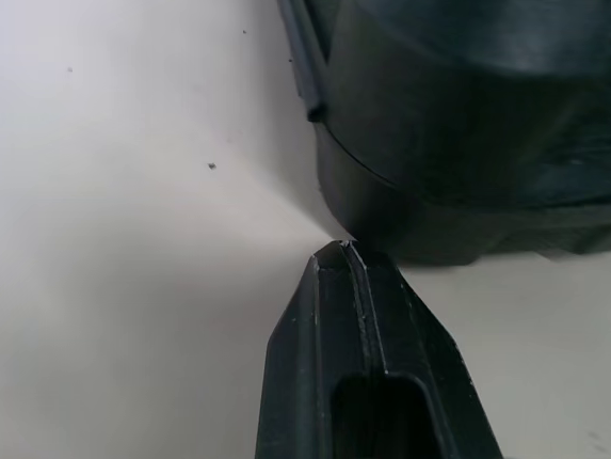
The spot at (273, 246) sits 100 millimeters from the camera.
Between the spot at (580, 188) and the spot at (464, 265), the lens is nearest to the spot at (580, 188).
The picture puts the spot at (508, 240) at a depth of 89 millimeters.
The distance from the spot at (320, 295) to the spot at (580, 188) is 45 millimeters.
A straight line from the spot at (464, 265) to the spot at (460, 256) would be 6 millimeters long.
